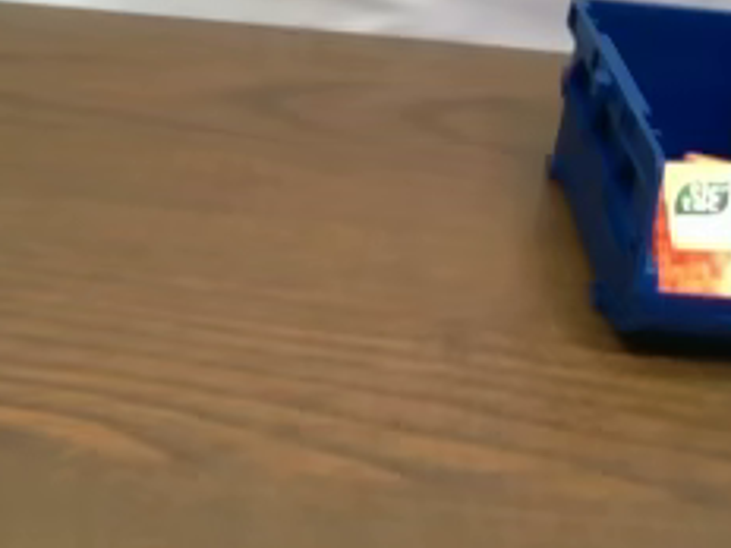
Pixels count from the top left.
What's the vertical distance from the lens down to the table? ~0.244 m
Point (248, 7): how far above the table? ~0.016 m
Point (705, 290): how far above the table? ~0.026 m
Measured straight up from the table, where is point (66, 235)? ~0.000 m
